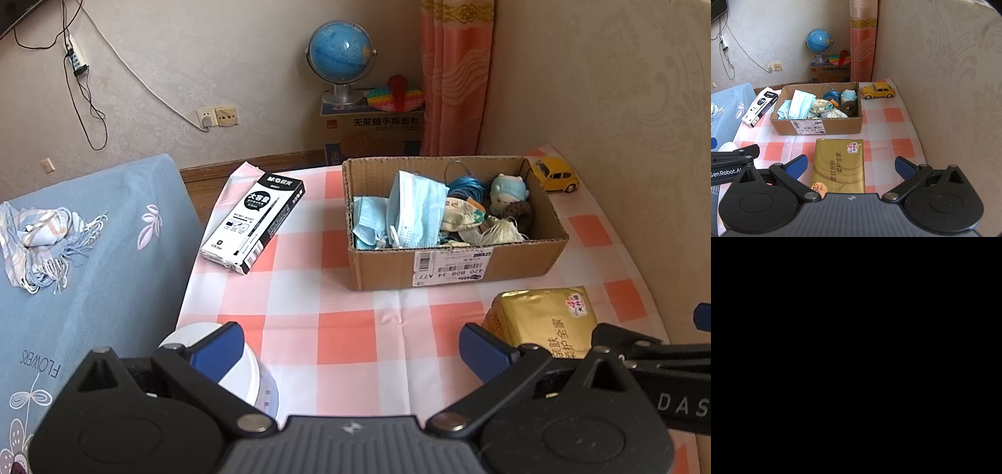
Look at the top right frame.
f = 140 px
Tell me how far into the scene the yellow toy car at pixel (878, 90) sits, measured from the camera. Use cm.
I'd say 42.2 cm.
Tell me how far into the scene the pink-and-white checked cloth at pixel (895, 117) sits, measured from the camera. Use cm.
I'd say 38.7 cm.
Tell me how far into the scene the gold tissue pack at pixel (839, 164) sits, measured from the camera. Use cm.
I'd say 23.3 cm.
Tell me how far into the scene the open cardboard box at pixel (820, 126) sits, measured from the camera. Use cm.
I'd say 31.0 cm.
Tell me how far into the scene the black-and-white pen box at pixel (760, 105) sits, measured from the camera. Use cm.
I'd say 39.1 cm.
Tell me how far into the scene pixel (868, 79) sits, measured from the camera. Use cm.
I'd say 91.1 cm.
